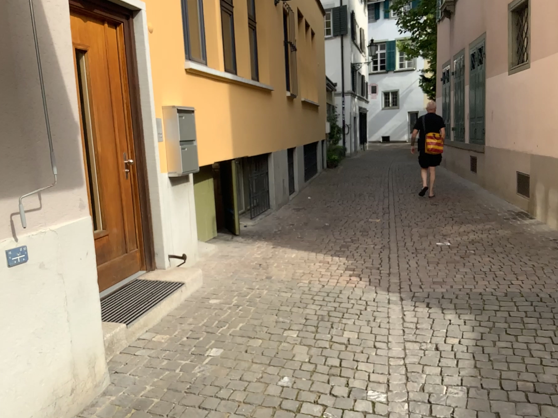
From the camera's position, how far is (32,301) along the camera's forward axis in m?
2.32

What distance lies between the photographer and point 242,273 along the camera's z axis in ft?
16.1

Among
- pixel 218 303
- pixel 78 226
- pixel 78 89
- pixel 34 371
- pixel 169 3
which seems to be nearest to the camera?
pixel 34 371

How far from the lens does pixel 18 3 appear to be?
224cm

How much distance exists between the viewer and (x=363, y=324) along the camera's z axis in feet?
12.3

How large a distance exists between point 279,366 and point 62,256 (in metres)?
1.45

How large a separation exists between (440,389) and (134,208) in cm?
290

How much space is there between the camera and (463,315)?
3822mm

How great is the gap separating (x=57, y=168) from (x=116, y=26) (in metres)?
2.12

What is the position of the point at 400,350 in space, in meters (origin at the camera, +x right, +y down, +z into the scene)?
(0.81, 0.94, 3.32)

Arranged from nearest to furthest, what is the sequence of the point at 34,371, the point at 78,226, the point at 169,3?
1. the point at 34,371
2. the point at 78,226
3. the point at 169,3

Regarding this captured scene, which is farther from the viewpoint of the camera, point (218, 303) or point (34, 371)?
point (218, 303)

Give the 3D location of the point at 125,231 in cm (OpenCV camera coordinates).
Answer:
(-132, 19, 431)

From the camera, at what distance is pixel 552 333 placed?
133 inches

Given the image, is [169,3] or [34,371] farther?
[169,3]

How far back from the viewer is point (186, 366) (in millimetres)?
3081

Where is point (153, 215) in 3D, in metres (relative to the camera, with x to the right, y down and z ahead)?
(-1.15, 0.06, 4.59)

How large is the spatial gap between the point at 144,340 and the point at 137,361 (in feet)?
0.98

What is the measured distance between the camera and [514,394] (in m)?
2.68

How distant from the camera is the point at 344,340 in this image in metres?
3.48

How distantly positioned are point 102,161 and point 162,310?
1.29 m

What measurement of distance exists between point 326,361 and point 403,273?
2007 mm

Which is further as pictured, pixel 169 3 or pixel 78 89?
pixel 169 3
